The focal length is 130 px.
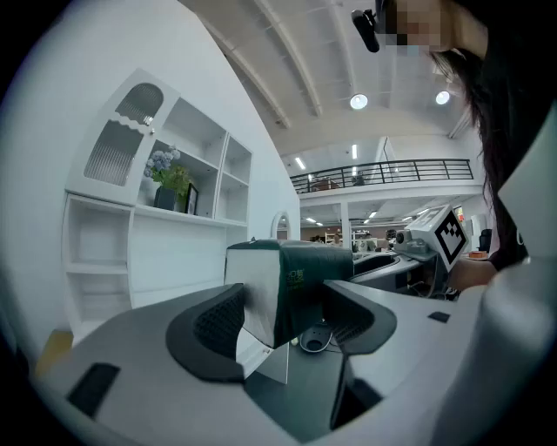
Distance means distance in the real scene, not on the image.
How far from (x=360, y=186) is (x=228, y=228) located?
4.386m

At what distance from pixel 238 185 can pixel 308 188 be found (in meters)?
4.233

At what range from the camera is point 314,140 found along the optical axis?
475.5cm

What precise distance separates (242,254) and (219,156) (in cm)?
88.1

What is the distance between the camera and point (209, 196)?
746mm

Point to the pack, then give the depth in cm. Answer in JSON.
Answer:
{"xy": [291, 280], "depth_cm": 7.9}

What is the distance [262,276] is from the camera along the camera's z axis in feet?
0.267

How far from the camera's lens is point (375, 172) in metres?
4.057

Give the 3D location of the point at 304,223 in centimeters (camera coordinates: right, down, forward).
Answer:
(117.8, 12.1, 630.9)

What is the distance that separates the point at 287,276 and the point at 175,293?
3.127 feet

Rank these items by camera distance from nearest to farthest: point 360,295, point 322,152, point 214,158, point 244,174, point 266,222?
point 360,295, point 214,158, point 244,174, point 266,222, point 322,152

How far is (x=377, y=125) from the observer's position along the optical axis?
3762 mm

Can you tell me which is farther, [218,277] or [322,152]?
[322,152]

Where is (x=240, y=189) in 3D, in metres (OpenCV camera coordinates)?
(-0.322, -0.259, 1.037)

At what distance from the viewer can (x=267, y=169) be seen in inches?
71.20

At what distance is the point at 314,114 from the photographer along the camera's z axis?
4.450 m

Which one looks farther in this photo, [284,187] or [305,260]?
[284,187]

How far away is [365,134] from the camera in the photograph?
402.4 centimetres
